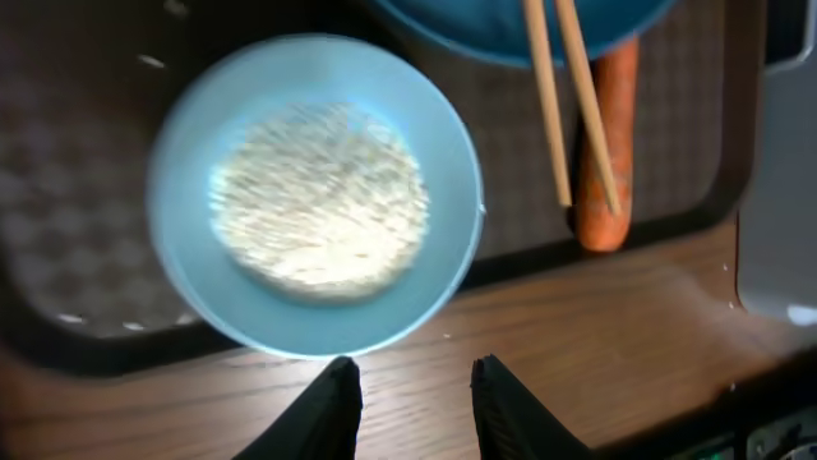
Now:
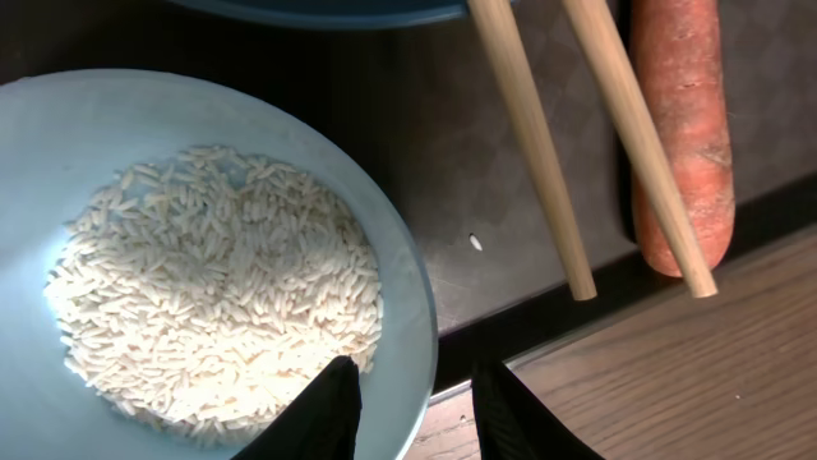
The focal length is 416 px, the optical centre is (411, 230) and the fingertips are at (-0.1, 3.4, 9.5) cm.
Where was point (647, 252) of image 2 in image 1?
[581, 234]
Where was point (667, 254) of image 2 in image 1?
[594, 234]
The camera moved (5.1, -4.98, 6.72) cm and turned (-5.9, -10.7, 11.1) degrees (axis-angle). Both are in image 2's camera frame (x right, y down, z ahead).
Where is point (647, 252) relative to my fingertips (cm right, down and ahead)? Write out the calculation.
In image 1: (581, 234)
Lens distortion: small
With the camera's turn undone = (581, 234) rotated by (5.9, 10.7, -11.1) degrees = (675, 145)
Parallax in y = 145 - 252 = -107 px
Pixels from centre = 145 - 230 = -85 px
Depth = (focal length * move down - pixels from centre * move ahead) / parallax = (416 * (-4.98) - (-85) * 6.72) / (-107) = (-2071.68 - (-571.2)) / (-107) = -1500.48 / (-107) = 14.0 cm
Right of the camera = (x - centre x) * depth / focal length = (647 - 411) * 14.0 / 416 = 7.9 cm
Down from the camera = (y - centre y) * depth / focal length = (252 - 230) * 14.0 / 416 = 0.7 cm
From the fingertips = (right, down, depth) - fingertips = (7.9, 0.7, 14.0) - (-0.1, 3.4, 9.5) = (8.0, -2.7, 4.5) cm
Would the fingertips close on that exact spot? no
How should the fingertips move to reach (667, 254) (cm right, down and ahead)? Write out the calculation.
In image 1: (594, 234)
Lens distortion: small
With the camera's turn undone = (594, 234) rotated by (5.9, 10.7, -11.1) degrees = (691, 141)
Parallax in y = 141 - 254 = -113 px
Pixels from centre = 141 - 230 = -89 px
Depth = (focal length * move down - pixels from centre * move ahead) / parallax = (416 * (-4.98) - (-89) * 6.72) / (-113) = (-2071.68 - (-598.08)) / (-113) = -1473.6 / (-113) = 13.0 cm
Right of the camera = (x - centre x) * depth / focal length = (667 - 411) * 13.0 / 416 = 8.0 cm
Down from the camera = (y - centre y) * depth / focal length = (254 - 230) * 13.0 / 416 = 0.8 cm
From the fingertips = (right, down, depth) - fingertips = (8.0, 0.8, 13.0) - (-0.1, 3.4, 9.5) = (8.1, -2.6, 3.5) cm
Would the fingertips close on that exact spot? no
